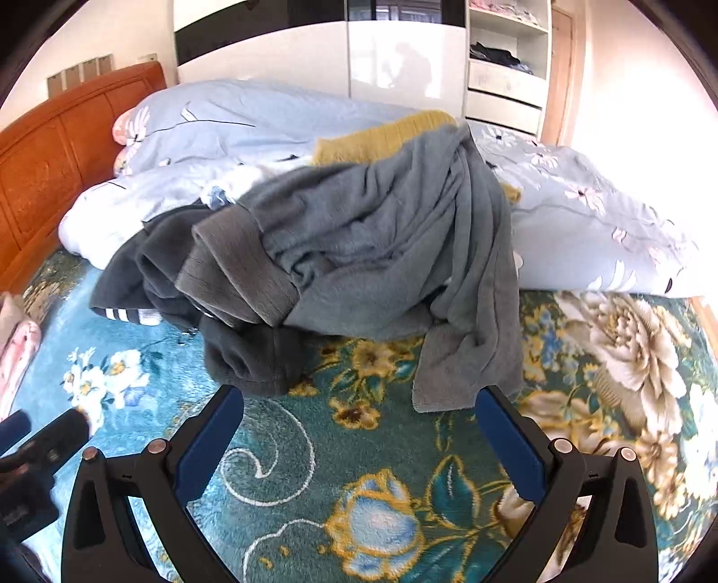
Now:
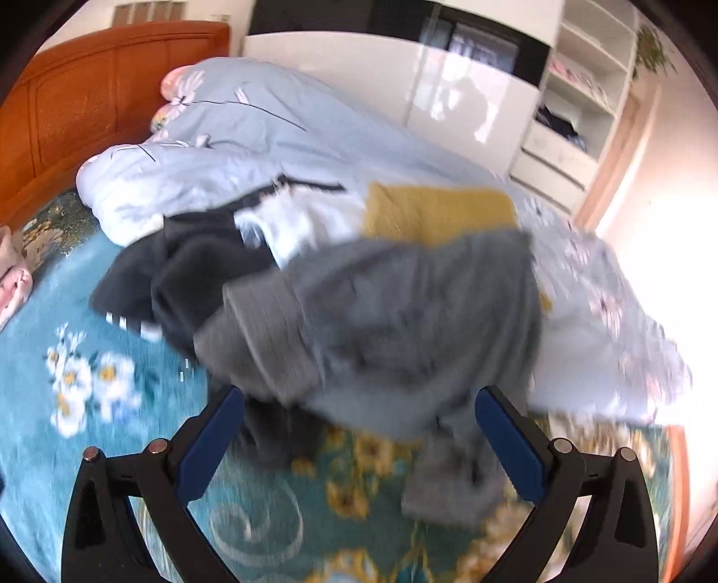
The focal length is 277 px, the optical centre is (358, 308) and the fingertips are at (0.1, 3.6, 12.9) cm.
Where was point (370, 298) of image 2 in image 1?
[321, 206]
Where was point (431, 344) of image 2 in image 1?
[390, 233]
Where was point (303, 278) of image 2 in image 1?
[255, 199]
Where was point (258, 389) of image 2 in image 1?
[239, 309]
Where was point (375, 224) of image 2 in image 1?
[319, 159]
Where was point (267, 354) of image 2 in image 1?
[237, 269]
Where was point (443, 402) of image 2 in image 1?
[422, 285]
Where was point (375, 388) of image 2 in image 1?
[346, 282]
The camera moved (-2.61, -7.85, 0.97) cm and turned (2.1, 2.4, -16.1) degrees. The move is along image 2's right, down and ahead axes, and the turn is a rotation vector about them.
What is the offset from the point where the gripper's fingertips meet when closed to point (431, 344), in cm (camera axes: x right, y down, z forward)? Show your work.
In image 1: (390, 233)
Lens distortion: small
Without the rotation = (390, 233) rotated by (-2.1, -2.4, 16.1) degrees = (396, 254)
Shift in y = 254 - 344 = -90 px
Pixels from centre = 254 - 308 = -54 px
Depth = (focal length * move down - pixels from centre * move ahead) / shift = (277 * (-7.85) - (-54) * 0.97) / (-90) = (-2174.45 - (-52.38)) / (-90) = -2122.07 / (-90) = 23.6 cm
Right of the camera ≈ 6.4 cm
Down from the camera ≈ 3.1 cm
Offset = (right, down, depth) - fingertips = (6.4, 3.1, 23.6) - (0.1, 3.6, 12.9) = (6.3, -0.5, 10.7) cm
Would the fingertips close on that exact spot? no
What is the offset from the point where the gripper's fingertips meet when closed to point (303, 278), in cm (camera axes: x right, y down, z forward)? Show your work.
In image 1: (255, 199)
Lens distortion: too large to triangulate
Estimated depth ≈ 18.6 cm
Right of the camera = (x - centre x) * depth / focal length = (303 - 358) * 18.6 / 277 = -3.7 cm
Down from the camera = (y - centre y) * depth / focal length = (278 - 308) * 18.6 / 277 = -2.0 cm
Offset = (right, down, depth) - fingertips = (-3.7, -2.0, 18.6) - (0.1, 3.6, 12.9) = (-3.8, -5.6, 5.7) cm
Would the fingertips close on that exact spot? no
